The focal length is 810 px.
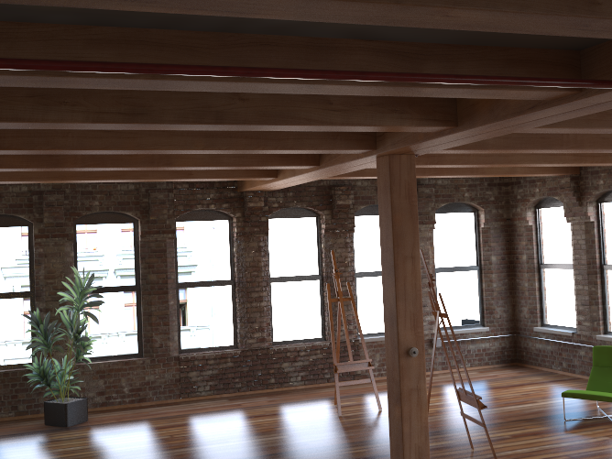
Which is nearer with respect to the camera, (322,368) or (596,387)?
(596,387)

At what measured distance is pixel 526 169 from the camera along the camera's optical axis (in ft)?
39.6

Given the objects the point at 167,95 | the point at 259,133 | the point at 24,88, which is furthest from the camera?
the point at 259,133

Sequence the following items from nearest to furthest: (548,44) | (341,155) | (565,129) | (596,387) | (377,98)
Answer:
(548,44) < (377,98) < (565,129) < (341,155) < (596,387)

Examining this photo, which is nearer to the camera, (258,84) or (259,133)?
(258,84)

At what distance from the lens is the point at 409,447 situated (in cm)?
794

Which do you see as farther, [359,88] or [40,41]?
[359,88]

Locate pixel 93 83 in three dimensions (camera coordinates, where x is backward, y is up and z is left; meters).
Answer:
(-4.23, 0.77, 1.11)

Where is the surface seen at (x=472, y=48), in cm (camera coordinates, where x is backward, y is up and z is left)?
(-490, 109, -100)

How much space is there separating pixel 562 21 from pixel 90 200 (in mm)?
9174

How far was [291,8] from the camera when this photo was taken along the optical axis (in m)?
3.05

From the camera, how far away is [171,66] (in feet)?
11.7

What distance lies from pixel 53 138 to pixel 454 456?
504 centimetres

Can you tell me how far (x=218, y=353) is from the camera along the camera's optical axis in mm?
12234

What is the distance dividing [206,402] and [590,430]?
17.4ft

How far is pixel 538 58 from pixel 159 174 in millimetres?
5998

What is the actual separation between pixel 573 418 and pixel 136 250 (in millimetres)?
6410

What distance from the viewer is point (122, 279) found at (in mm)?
11931

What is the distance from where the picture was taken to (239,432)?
32.2 ft

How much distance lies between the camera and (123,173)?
992 centimetres

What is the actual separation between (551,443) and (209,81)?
6.25 m

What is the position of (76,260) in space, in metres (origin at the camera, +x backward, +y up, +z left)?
(-11.69, -0.45, 3.33)

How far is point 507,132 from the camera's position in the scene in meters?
6.70
